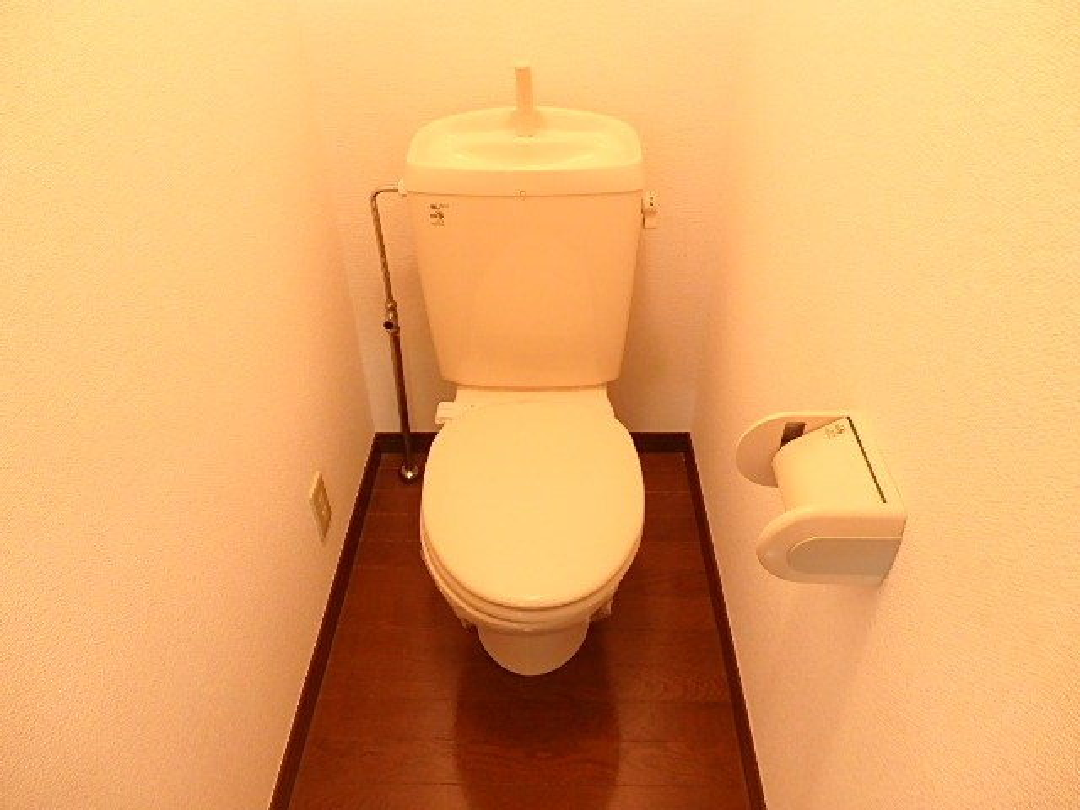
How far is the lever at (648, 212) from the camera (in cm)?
133.5
